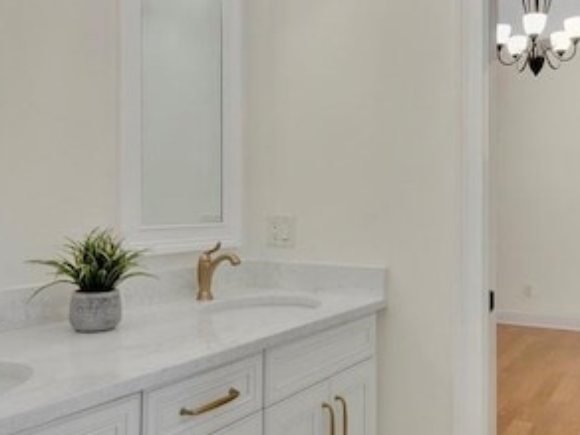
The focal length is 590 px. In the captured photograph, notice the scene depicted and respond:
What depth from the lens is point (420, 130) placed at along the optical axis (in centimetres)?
186

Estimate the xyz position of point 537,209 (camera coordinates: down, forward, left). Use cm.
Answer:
(-7, 522, -228)

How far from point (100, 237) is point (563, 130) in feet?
15.1

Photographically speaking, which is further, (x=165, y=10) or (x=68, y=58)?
(x=165, y=10)

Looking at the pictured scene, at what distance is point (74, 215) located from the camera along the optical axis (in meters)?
1.68

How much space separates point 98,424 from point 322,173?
4.00ft

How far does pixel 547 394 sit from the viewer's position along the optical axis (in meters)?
3.47

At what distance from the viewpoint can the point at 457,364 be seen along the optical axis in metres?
1.77

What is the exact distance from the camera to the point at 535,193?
17.1 feet

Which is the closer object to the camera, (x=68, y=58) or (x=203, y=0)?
(x=68, y=58)

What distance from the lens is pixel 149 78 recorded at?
1.92 m

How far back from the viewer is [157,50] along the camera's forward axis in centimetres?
195

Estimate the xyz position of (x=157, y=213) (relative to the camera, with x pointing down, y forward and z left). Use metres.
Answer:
(-0.01, 1.94, 0.42)

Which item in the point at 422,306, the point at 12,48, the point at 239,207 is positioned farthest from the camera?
the point at 239,207

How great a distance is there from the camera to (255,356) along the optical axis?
54.7 inches

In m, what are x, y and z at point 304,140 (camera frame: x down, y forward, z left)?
(-0.28, 2.11, -0.06)

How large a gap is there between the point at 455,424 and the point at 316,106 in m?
1.15

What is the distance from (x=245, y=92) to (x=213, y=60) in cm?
17

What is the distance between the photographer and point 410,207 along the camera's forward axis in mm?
1879

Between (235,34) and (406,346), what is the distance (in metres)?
1.29

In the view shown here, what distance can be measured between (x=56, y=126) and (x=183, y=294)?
2.21ft

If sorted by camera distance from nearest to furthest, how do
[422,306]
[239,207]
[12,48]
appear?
[12,48] < [422,306] < [239,207]
